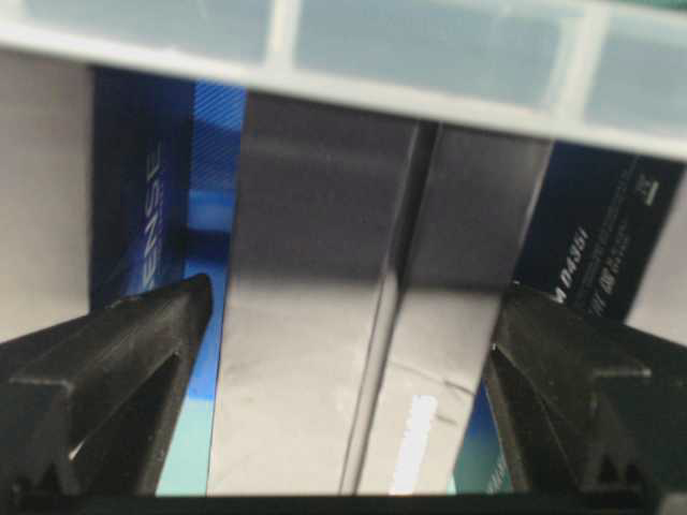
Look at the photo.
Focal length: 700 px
Q1. Depth estimate for the spot at x=427, y=394, please.
(A) 63.2 cm
(B) 7.0 cm
(C) 30.4 cm
(D) 14.6 cm
A1. (D)

Q2. Depth estimate for the spot at x=105, y=53, please.
(A) 4.3 cm
(B) 11.7 cm
(C) 7.1 cm
A2. (C)

Q3. Depth estimate for the spot at x=633, y=440, please.
(A) 8.2 cm
(B) 45.1 cm
(C) 25.6 cm
(D) 14.5 cm
A3. (A)

Q4. Depth estimate for the spot at x=171, y=369, please.
(A) 6.9 cm
(B) 13.7 cm
A4. (B)

